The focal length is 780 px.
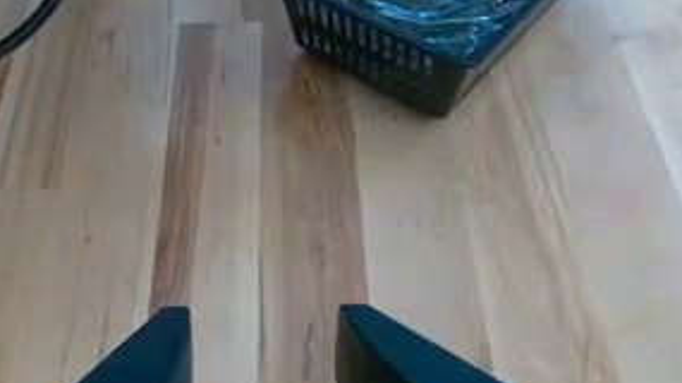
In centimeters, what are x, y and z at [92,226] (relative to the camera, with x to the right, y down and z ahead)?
(-10.9, 1.5, 32.7)

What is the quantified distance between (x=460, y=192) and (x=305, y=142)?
0.073m

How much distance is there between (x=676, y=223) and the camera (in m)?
0.349

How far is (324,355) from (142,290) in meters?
0.078

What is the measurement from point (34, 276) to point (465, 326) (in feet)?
0.574

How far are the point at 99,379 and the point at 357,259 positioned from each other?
252 millimetres

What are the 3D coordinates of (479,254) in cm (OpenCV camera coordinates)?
(5.5, 2.6, 33.2)

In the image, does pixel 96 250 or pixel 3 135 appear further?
pixel 3 135

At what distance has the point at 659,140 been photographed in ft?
1.237

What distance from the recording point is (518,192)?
35.3 centimetres

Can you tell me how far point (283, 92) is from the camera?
383 millimetres

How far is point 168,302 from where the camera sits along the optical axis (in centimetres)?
30.6

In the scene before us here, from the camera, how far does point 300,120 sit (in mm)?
372

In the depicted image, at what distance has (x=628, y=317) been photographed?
31.9 cm

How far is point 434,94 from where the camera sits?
0.361m

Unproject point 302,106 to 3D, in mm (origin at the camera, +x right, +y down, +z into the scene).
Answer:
(-20, -41, 378)

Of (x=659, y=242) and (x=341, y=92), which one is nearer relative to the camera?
(x=659, y=242)

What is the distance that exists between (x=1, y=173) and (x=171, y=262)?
97 mm

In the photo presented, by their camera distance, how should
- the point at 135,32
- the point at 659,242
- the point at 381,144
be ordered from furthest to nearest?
the point at 135,32 > the point at 381,144 > the point at 659,242

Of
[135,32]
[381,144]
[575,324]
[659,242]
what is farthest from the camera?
[135,32]

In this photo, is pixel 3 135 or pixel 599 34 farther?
pixel 599 34

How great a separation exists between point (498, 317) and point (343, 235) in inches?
2.71

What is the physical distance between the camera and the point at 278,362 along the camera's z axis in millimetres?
294
